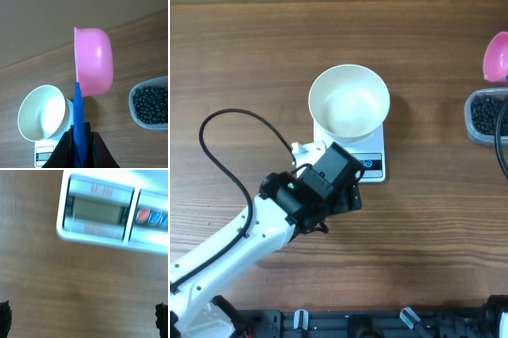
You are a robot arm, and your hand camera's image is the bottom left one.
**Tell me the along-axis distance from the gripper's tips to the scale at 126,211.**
about 100 mm

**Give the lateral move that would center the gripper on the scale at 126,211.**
right by 42 mm

